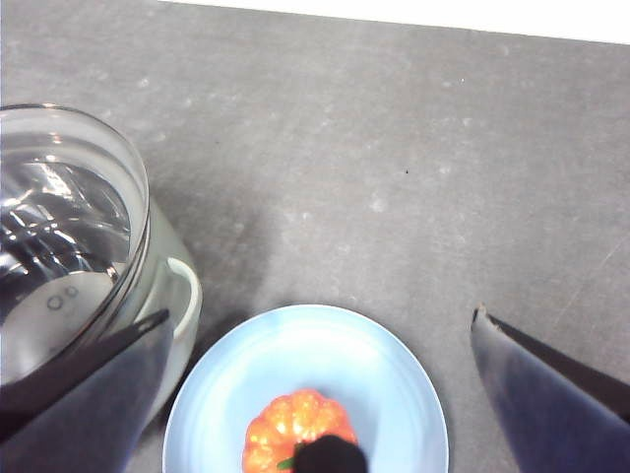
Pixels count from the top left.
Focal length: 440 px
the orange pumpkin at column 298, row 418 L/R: Left
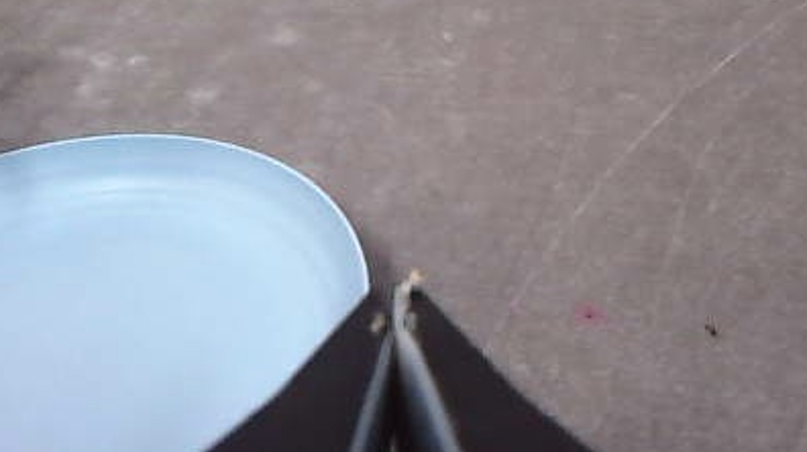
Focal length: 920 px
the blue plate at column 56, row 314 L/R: Left
